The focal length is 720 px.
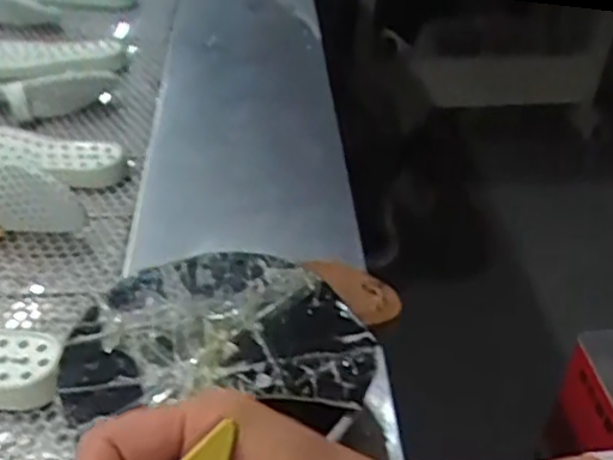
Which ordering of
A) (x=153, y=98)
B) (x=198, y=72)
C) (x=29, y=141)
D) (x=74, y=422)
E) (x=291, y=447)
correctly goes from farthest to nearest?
(x=198, y=72) > (x=153, y=98) > (x=29, y=141) > (x=74, y=422) > (x=291, y=447)

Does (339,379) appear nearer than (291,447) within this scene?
No

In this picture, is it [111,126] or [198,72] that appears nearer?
[111,126]

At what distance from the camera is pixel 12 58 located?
1.138m

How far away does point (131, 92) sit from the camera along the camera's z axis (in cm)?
108.4

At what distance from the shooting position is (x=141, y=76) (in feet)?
3.706

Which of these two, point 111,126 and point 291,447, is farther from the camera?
point 111,126

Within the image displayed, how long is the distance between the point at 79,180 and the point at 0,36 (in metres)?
0.476

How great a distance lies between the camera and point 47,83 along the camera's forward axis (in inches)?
39.07

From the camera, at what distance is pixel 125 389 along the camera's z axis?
0.526m

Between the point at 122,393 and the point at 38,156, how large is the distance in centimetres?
49.6

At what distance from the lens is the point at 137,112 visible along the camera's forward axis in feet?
3.461

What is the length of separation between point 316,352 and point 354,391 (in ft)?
0.148

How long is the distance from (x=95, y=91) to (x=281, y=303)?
21.59 inches

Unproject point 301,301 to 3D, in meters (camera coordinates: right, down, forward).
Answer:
(-0.004, 0.059, 0.602)

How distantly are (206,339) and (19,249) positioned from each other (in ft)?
1.081

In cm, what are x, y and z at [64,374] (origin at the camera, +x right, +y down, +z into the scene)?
(-18.3, 10.9, 54.8)

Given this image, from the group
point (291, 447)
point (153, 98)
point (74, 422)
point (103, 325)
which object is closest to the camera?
point (291, 447)

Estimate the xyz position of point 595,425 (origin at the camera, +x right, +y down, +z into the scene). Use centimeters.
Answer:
(51.9, 35.1, 129.5)

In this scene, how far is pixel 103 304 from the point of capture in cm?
60.4

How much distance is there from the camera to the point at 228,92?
1189 mm

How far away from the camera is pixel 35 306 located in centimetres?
73.0

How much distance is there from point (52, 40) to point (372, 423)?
901mm
